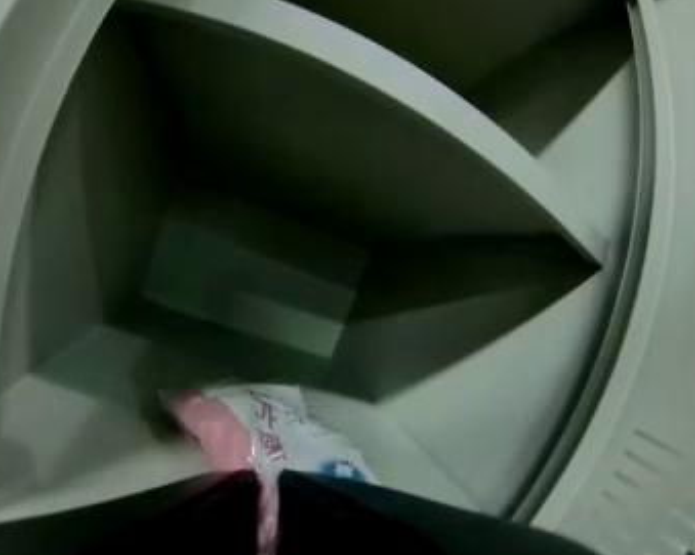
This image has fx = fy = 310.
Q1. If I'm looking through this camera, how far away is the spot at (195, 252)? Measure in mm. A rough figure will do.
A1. 435 mm.

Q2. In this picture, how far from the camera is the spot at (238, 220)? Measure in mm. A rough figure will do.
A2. 455 mm, roughly.

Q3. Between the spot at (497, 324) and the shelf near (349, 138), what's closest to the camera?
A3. The shelf near (349, 138), by the look of it.

